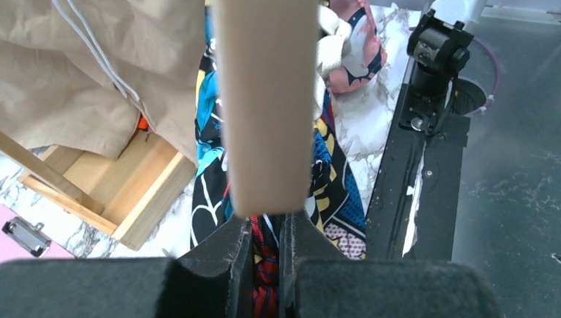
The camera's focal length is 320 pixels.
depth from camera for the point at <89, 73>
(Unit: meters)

~0.519 meters

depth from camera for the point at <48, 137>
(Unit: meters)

~0.568 meters

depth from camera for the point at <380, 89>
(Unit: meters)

~0.608 meters

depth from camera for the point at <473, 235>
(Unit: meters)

~0.436 meters

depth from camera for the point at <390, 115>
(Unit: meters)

~0.572 meters

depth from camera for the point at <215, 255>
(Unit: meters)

~0.078 meters

